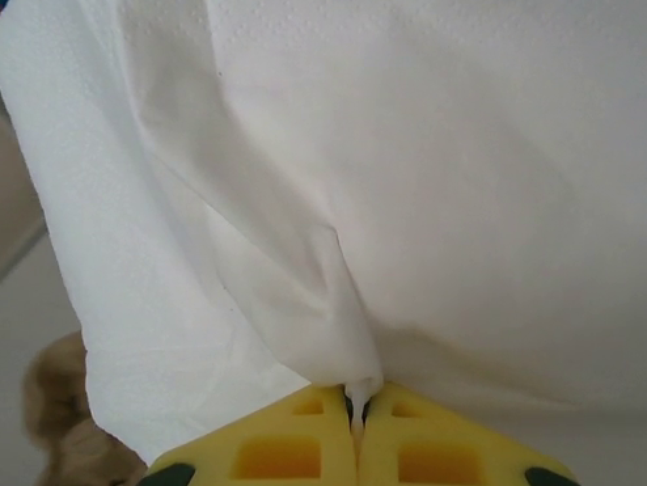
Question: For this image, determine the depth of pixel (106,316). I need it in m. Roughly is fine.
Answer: Somewhere near 0.13 m.

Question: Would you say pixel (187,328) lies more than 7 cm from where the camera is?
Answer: Yes.

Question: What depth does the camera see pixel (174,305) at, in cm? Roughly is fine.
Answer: 12 cm from the camera.

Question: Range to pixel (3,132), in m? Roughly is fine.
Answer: Somewhere near 0.74 m.

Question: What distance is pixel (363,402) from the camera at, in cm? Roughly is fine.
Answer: Around 8 cm.

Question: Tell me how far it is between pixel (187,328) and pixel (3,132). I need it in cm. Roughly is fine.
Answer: Close to 76 cm.

